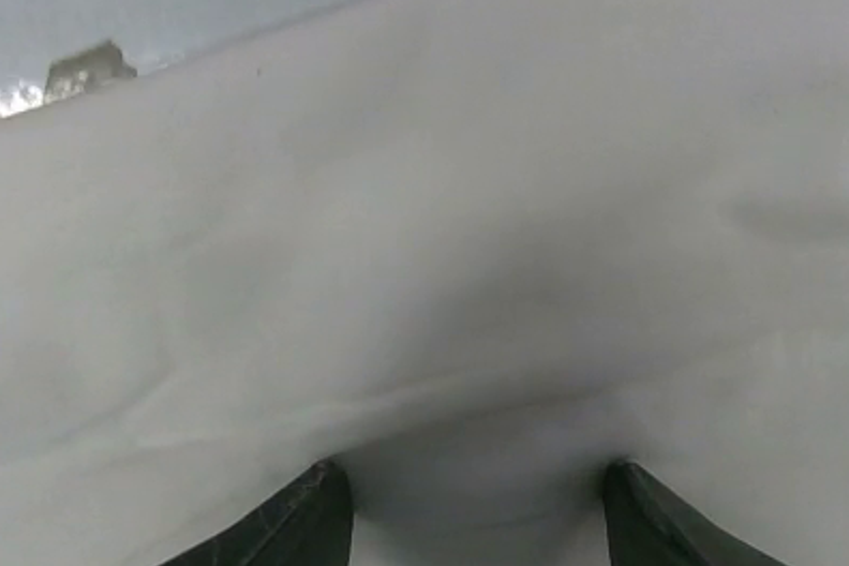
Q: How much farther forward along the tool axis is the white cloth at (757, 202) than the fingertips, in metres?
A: ~0.025 metres.
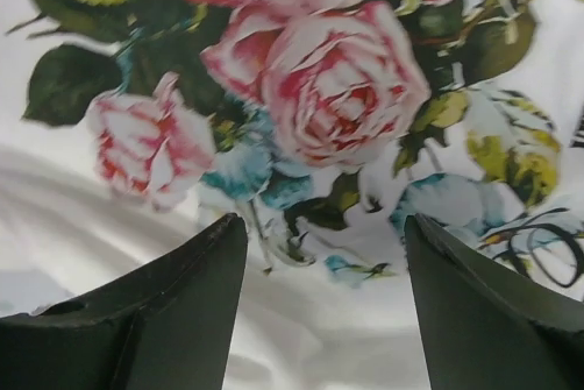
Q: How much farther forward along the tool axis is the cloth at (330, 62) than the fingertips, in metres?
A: ~0.046 metres.
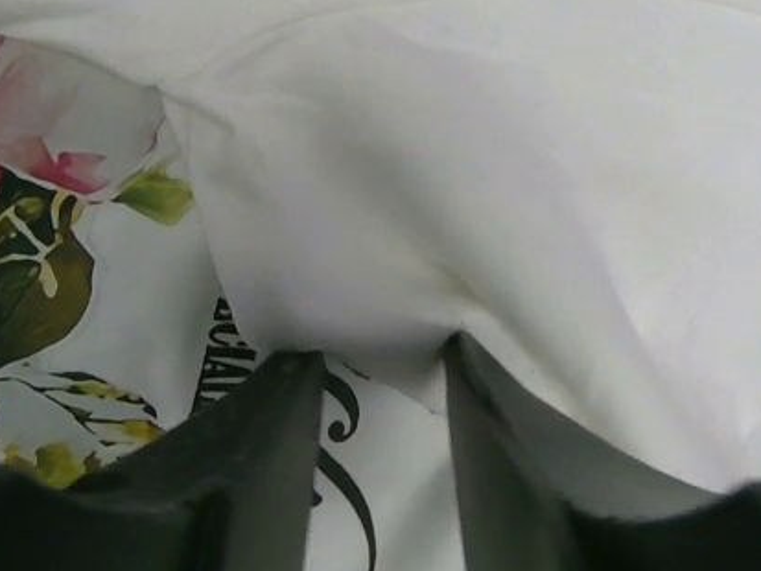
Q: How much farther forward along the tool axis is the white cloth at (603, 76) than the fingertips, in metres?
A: ~0.048 metres.
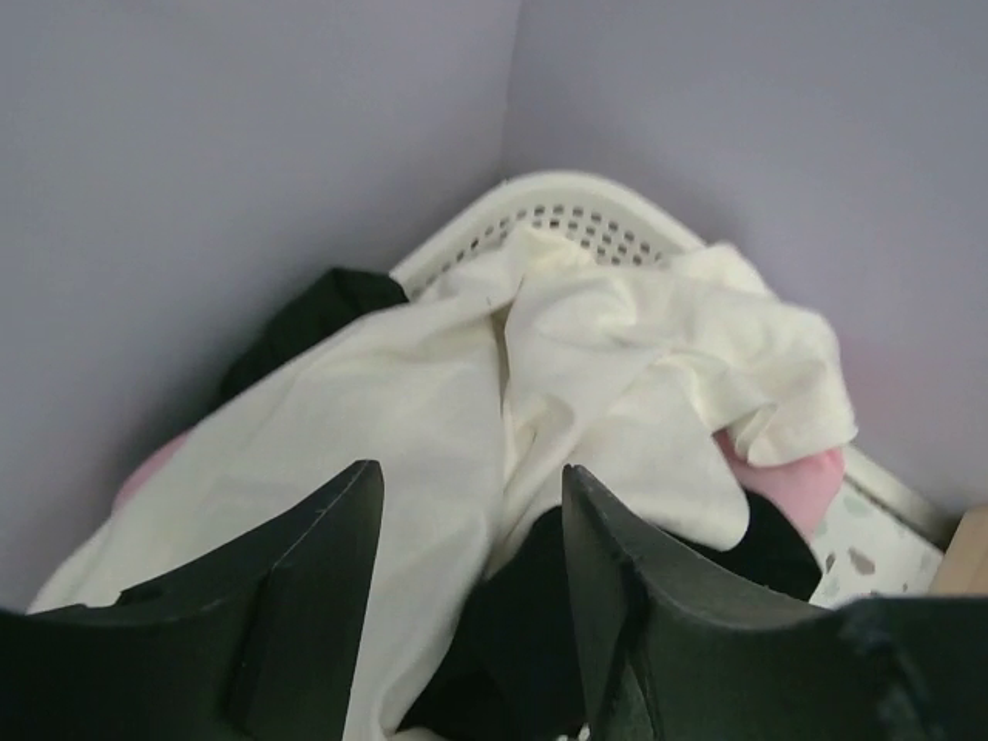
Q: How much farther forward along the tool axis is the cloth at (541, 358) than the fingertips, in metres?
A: ~0.130 metres.
